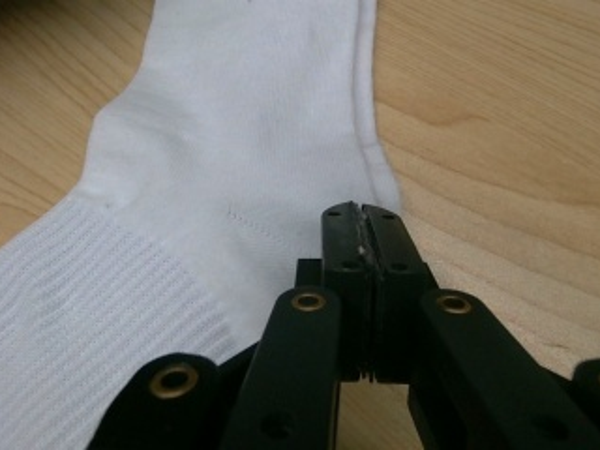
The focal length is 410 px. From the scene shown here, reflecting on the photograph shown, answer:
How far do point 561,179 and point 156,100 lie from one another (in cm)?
14.0

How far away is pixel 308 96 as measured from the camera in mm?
141

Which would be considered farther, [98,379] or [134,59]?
[134,59]

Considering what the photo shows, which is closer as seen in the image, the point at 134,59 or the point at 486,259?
the point at 486,259

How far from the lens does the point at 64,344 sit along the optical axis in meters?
0.113

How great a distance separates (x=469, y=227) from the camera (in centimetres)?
11.7

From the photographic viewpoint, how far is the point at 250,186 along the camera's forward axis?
0.428 ft

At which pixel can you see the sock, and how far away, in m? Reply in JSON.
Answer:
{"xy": [237, 120], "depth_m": 0.140}

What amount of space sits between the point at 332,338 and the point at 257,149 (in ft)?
0.286

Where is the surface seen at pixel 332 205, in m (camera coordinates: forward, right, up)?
(0.121, 0.010, 0.006)

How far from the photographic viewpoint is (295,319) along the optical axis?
0.219 ft

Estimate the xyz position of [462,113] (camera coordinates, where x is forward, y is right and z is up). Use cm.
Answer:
(13.7, 5.6, 3.8)

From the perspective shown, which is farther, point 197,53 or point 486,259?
point 197,53

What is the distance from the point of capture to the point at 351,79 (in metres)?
0.143

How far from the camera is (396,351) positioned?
0.247 feet

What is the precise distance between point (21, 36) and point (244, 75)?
0.102 metres

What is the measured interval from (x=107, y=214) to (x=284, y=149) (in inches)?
2.32

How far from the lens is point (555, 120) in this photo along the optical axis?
13.2 centimetres
